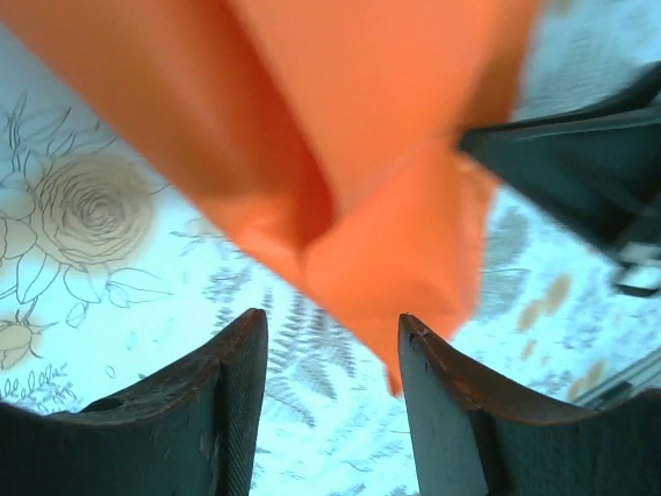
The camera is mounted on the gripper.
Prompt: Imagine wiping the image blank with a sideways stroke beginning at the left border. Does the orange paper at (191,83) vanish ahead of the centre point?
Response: yes

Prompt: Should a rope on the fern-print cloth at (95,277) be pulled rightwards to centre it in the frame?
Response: yes

